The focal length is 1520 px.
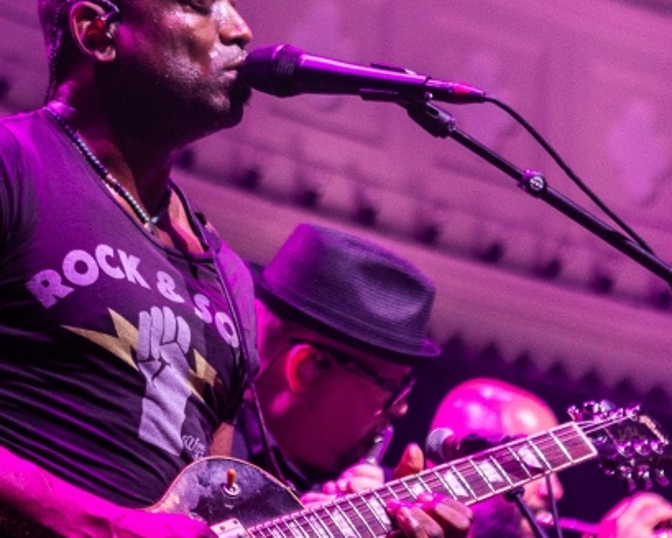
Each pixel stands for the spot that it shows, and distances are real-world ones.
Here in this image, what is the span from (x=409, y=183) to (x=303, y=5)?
0.96 m

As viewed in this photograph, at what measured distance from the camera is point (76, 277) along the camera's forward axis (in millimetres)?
2525

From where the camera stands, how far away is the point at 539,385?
6956 mm

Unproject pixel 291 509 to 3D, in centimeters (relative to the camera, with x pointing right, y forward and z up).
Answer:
(-8, 274, -44)

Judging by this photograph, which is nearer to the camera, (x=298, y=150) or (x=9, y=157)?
(x=9, y=157)

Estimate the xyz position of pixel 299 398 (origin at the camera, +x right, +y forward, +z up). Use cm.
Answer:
(-9, 371, -32)

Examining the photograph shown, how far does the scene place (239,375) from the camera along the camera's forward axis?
282 centimetres

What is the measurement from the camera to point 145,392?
2564mm

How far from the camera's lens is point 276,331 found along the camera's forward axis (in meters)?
3.86

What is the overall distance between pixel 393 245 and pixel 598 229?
4.07 metres

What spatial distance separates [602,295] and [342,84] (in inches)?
194

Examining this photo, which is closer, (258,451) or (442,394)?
(258,451)

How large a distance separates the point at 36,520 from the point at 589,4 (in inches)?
242

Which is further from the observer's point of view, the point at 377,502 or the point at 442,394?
the point at 442,394

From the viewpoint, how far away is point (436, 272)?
6971mm

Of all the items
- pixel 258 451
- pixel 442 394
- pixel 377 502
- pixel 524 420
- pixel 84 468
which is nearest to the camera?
pixel 84 468

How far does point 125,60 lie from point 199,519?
34.2 inches

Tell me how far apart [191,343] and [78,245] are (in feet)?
0.86

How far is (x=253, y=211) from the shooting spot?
648 centimetres

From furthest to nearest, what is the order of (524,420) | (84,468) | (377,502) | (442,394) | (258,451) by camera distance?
(442,394) → (524,420) → (258,451) → (377,502) → (84,468)

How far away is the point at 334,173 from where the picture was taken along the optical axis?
6885mm

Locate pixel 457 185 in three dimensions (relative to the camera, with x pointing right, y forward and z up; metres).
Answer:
(0.58, 7.28, 0.40)

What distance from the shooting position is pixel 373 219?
6.87m
